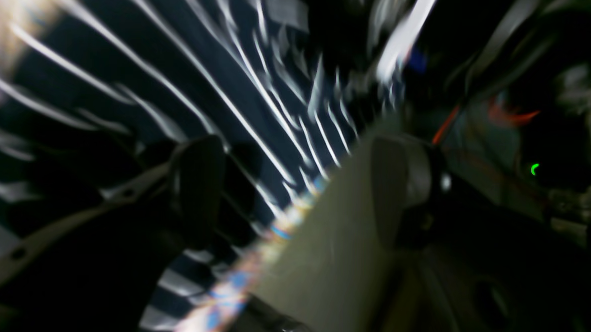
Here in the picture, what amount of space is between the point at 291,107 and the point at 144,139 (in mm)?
130

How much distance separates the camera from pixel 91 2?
15.9cm

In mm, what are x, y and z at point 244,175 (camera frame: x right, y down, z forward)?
(-45, 8, 243)

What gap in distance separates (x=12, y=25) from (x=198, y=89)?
97 mm

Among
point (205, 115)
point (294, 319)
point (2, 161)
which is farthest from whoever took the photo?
point (294, 319)

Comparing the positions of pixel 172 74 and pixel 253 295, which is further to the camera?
pixel 253 295

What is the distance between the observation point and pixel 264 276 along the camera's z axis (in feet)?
0.915

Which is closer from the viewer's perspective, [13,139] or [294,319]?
[13,139]

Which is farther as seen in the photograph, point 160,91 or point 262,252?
point 262,252

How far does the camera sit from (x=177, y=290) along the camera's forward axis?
0.222 meters

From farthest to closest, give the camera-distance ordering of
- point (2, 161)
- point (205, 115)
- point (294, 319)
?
point (294, 319)
point (205, 115)
point (2, 161)

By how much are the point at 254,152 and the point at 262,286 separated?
140mm

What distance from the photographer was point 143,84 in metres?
0.181

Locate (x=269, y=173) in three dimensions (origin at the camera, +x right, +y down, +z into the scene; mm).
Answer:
(-24, 7, 260)

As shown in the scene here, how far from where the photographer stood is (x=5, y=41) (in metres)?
0.141

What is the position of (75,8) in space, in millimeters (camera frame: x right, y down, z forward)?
(-122, -88, 156)

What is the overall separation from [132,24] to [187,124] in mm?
69

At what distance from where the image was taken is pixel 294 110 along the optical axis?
0.265 meters

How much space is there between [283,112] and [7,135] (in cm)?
18.2

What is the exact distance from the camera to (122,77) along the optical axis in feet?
0.569

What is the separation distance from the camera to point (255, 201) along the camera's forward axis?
0.838ft

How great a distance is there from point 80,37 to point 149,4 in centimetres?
4.5

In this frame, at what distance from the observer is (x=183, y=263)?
0.727ft
